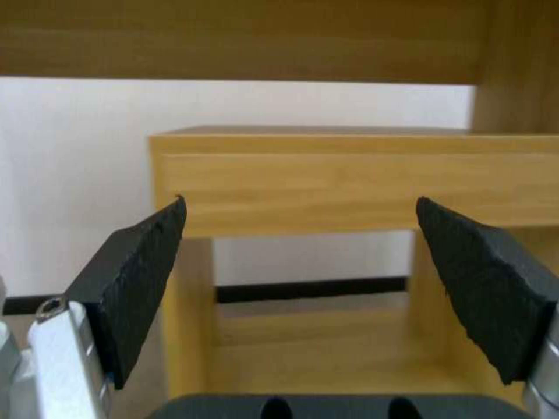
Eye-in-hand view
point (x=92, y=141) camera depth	89.7 cm
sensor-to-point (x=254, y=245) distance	97.5 cm
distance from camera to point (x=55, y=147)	89.5 cm
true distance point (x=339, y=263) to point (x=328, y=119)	37.9 cm
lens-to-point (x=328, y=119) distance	89.4 cm
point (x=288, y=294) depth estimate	101.7 cm
